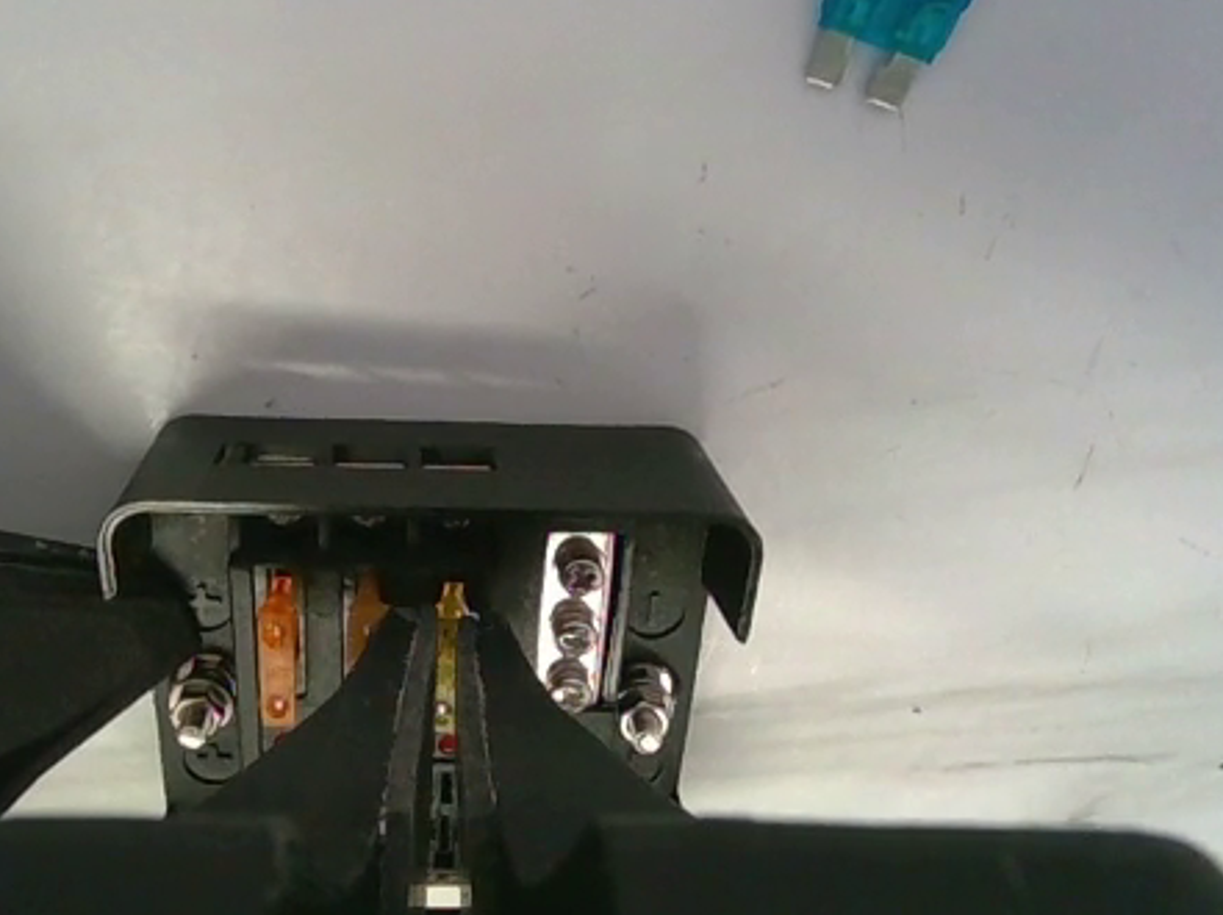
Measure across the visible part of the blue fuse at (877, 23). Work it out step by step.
Actual span ≈ 1.7 cm
Endpoints: (821, 3), (941, 46)
Span in pixels = √((941 - 821)² + (46 - 3)²) = 127 px
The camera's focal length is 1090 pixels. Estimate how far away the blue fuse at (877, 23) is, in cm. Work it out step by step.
Depth = focal length × actual span / span in pixels = 1090 × 1.7 / 127 = 14.6 cm
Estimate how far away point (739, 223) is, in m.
0.16
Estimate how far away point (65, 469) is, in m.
0.17
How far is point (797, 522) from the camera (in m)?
0.18
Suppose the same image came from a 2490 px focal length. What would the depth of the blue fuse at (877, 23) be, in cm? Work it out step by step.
Depth = focal length × actual span / span in pixels = 2490 × 1.7 / 127 = 33.3 cm
